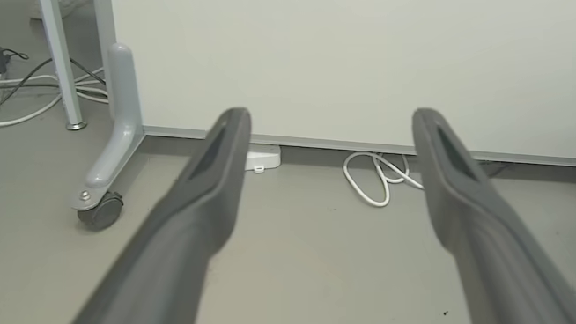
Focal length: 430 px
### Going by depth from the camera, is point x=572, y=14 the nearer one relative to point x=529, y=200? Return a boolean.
True

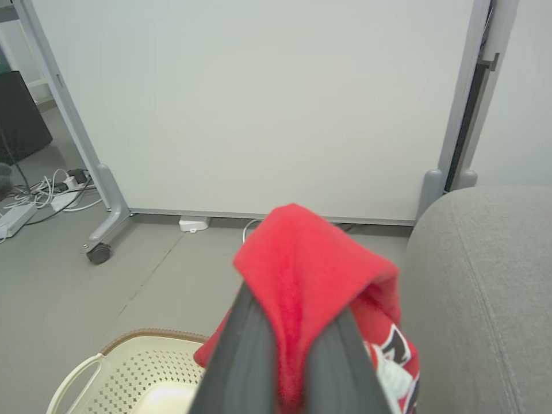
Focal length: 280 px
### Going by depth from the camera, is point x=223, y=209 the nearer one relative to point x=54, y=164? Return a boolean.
True

